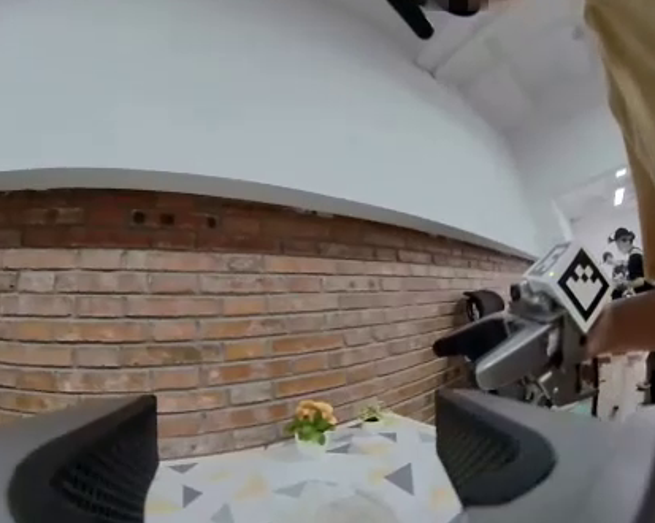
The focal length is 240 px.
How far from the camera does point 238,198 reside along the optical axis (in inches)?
25.96

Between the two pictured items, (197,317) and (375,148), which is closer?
(197,317)

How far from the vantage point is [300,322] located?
662mm

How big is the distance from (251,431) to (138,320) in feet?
1.316

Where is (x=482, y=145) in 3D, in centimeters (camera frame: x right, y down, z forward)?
(120.0, -90.2, 161.4)

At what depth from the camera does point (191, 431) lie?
0.431 metres

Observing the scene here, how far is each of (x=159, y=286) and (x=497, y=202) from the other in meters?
1.844

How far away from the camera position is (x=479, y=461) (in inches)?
2.62

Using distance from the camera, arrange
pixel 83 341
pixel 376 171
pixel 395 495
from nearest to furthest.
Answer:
pixel 395 495
pixel 83 341
pixel 376 171

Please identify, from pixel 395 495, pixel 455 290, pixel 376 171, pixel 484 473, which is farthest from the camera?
pixel 455 290

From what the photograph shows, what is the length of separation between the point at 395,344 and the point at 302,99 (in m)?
0.902

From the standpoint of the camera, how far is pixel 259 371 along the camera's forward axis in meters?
0.562

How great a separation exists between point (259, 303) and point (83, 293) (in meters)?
0.451

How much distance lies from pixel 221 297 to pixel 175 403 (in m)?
0.290

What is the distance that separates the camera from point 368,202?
28.70 inches

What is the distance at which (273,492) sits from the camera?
329 millimetres

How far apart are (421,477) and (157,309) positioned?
0.686 meters

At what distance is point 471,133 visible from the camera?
5.028 feet

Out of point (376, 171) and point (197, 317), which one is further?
point (376, 171)

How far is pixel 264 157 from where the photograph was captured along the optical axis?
0.573 m

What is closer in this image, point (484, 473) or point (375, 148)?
point (484, 473)

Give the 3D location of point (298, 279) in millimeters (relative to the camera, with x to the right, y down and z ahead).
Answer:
(-83, 53, 695)

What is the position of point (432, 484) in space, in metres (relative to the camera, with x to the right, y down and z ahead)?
(0.212, 0.410, 0.326)
